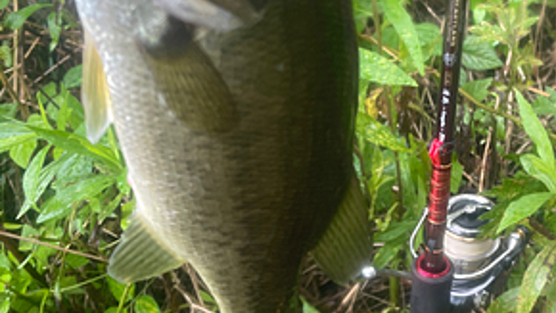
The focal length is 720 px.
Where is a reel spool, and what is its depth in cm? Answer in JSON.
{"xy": [474, 252], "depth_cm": 30.7}
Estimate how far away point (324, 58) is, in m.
0.16
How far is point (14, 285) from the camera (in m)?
0.30
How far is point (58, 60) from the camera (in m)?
0.37
